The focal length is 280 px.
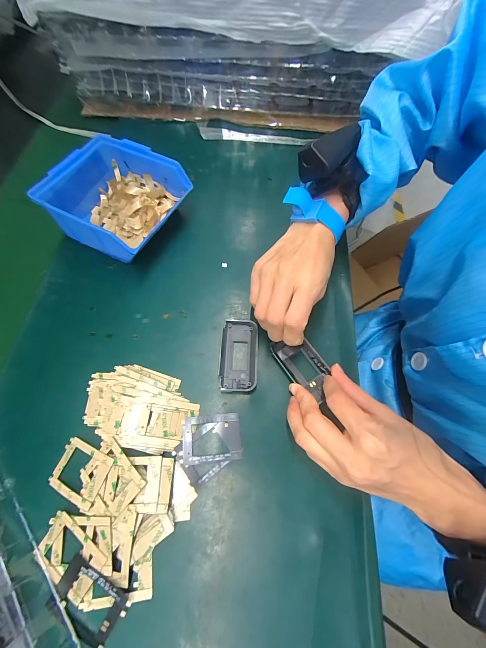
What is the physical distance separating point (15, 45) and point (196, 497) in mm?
943

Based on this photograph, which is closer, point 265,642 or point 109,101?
point 265,642

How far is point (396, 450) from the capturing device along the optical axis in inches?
7.70

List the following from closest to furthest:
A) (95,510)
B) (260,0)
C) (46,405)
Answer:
(95,510) → (46,405) → (260,0)

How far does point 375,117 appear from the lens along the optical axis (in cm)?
27.7

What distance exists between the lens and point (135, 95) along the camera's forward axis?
44.8 cm

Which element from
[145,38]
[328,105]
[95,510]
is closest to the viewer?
[95,510]

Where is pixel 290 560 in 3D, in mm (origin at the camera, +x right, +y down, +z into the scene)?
(38, 187, 221)

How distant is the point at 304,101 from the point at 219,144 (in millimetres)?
151

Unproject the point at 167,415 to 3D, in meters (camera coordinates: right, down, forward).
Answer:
(-0.070, 0.085, 0.259)

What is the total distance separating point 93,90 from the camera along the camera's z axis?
44.7cm

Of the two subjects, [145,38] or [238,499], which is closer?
[238,499]

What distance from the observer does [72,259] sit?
34.2cm

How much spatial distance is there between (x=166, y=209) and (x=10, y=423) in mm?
279

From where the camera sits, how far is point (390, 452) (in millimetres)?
194

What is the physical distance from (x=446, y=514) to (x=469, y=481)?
3.1 centimetres

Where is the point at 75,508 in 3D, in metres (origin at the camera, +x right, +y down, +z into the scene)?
(-0.134, 0.148, 0.224)

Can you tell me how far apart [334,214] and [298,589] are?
32.2cm

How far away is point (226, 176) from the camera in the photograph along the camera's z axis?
18.17 inches

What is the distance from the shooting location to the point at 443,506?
202 millimetres

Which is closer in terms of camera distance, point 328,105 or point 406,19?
point 406,19

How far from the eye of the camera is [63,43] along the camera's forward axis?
0.392 meters

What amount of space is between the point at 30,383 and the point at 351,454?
11.74 inches
